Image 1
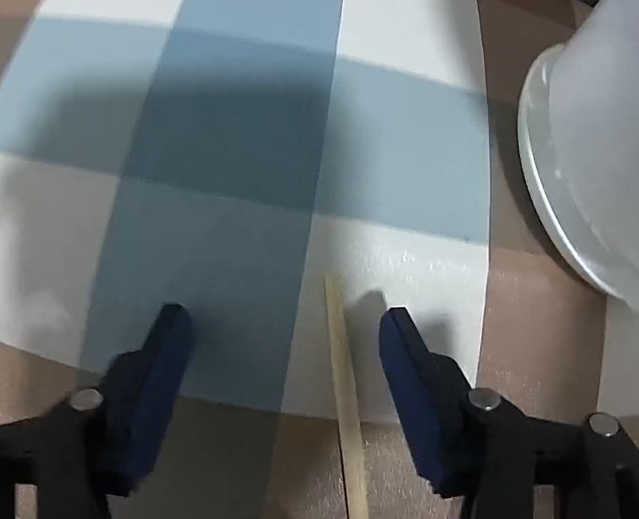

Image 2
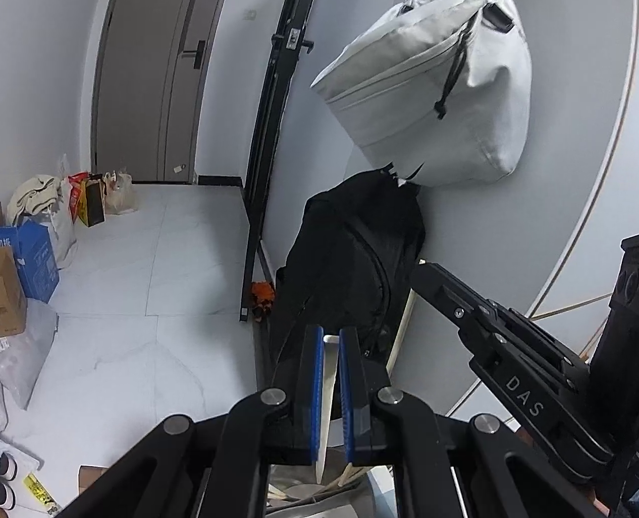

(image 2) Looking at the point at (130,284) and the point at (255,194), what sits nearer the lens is the point at (255,194).
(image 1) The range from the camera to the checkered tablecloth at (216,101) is 13 centimeters.
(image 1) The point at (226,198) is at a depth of 13 centimeters.
